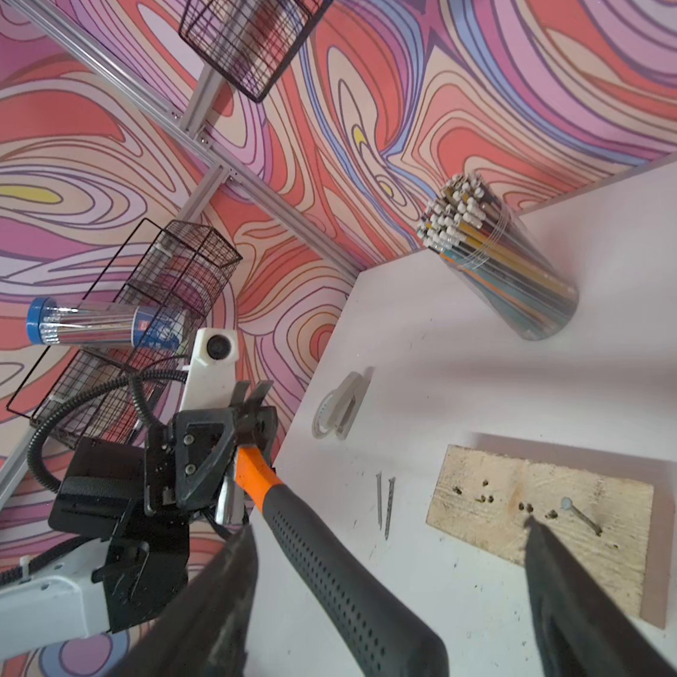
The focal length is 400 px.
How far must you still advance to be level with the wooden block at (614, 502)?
5.7 in
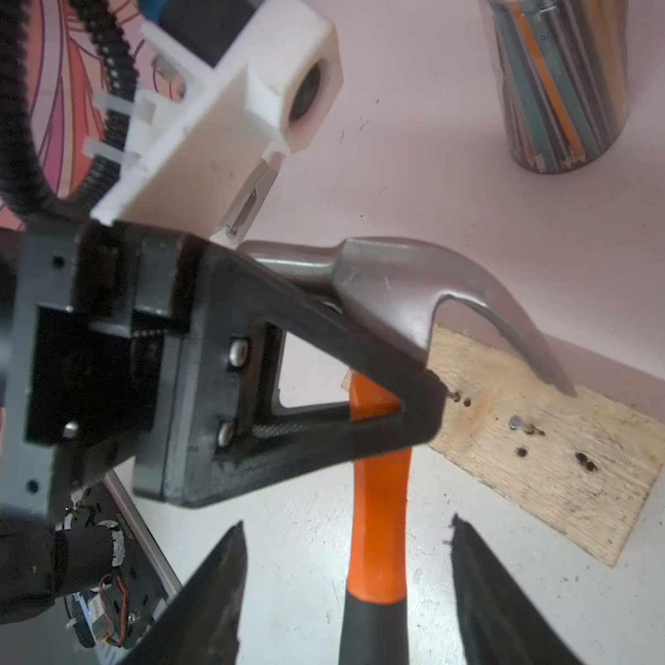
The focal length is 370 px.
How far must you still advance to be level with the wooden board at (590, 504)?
3.3 in
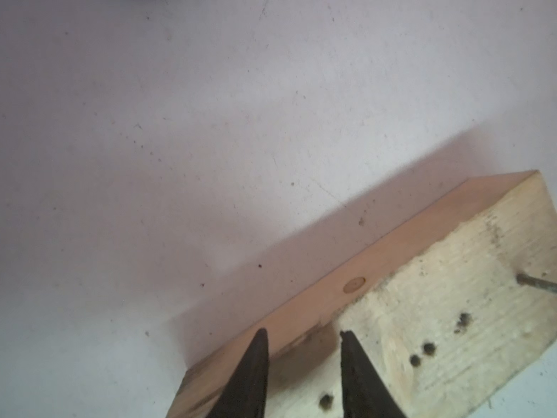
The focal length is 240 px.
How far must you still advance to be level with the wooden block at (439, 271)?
0.9 in
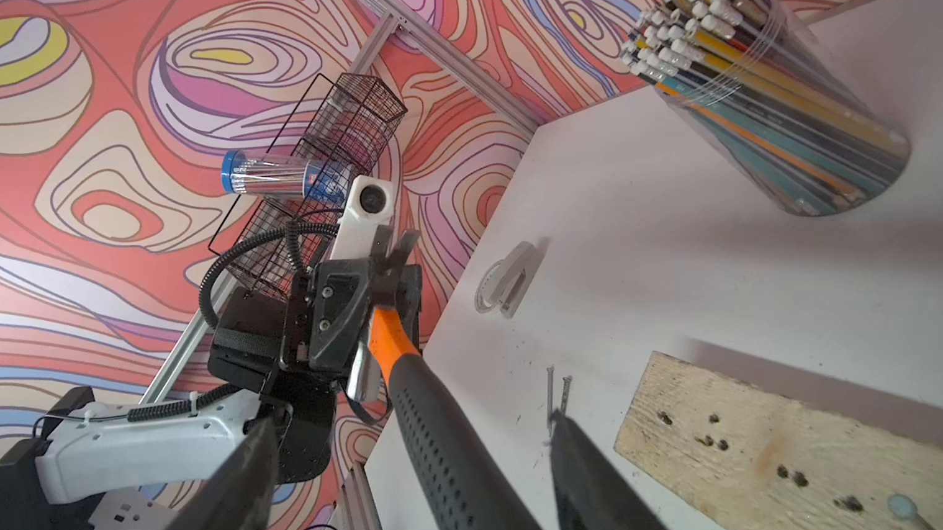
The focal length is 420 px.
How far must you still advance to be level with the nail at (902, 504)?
2.0 in
